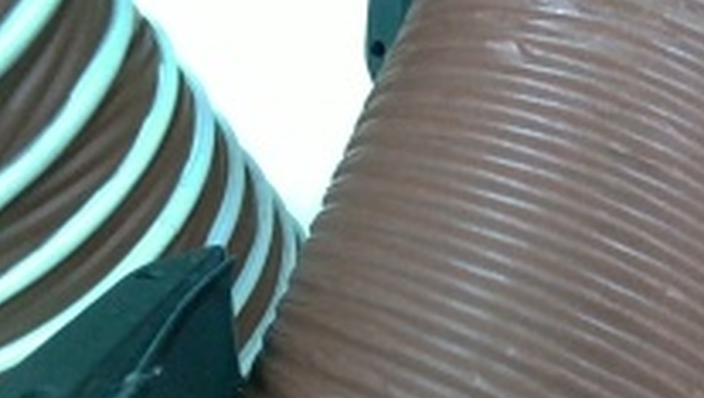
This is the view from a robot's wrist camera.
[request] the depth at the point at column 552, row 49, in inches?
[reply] about 3.0 in
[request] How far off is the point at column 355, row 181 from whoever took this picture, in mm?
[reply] about 92 mm
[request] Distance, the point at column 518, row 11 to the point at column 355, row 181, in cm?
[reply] about 2.8 cm
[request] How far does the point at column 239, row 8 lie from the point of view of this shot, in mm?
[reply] about 349 mm
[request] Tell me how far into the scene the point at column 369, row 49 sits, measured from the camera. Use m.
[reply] about 0.132 m
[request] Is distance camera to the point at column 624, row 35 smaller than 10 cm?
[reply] yes
